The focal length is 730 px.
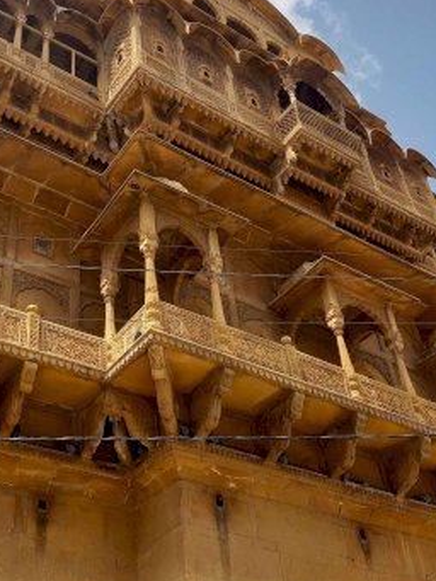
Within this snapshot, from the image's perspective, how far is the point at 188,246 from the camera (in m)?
12.5

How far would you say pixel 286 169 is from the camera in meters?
15.0

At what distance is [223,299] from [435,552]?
5348 millimetres

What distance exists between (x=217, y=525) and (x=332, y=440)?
8.57 ft

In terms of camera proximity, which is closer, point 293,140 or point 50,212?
point 50,212

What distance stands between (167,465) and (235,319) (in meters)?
3.78

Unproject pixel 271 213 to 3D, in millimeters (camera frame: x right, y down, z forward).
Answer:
(991, -1421, 13780)

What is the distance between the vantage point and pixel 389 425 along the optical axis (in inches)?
447

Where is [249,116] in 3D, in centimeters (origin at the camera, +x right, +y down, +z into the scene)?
(63, -355, 1519)

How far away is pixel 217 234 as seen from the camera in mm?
11968

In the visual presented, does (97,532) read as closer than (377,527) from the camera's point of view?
Yes

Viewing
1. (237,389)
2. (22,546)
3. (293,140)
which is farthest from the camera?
(293,140)

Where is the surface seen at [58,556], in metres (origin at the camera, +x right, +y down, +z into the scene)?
(-1.97, 3.28, 8.83)

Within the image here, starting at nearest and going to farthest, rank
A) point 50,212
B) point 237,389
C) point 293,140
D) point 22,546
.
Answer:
point 22,546, point 237,389, point 50,212, point 293,140

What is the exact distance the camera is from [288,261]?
14485 millimetres

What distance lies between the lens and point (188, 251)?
41.3 ft

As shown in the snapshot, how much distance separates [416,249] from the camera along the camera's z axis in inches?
683

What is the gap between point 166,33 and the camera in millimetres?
14932

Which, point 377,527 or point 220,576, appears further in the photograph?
point 377,527

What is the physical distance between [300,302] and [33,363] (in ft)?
19.1

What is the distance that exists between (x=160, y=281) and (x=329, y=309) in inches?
114

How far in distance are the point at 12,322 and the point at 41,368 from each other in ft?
2.26

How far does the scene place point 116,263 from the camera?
1144cm
